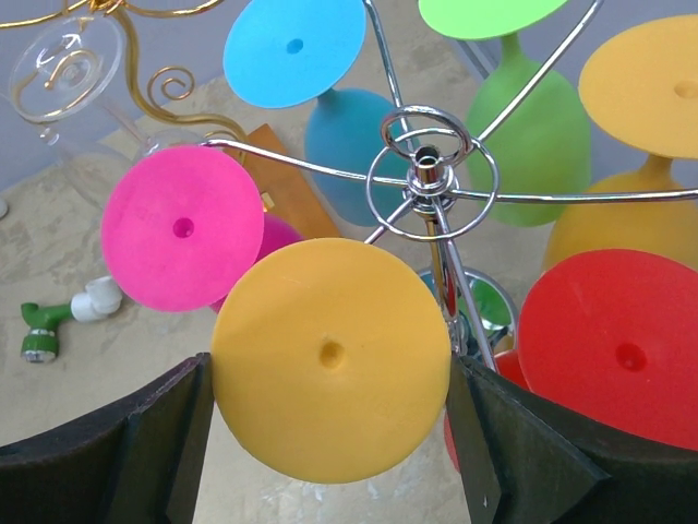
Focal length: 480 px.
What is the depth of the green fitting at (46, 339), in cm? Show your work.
Physical size ~ 6.9 cm
Edge pixels: (46, 307), (46, 361)
Size in pixels = 361 - 307 = 54 px
Depth = focal length * physical size / size in pixels = 480 * 6.9 / 54 = 61.3 cm
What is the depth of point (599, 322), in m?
0.15
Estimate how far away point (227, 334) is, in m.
0.14
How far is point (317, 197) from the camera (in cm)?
57.9
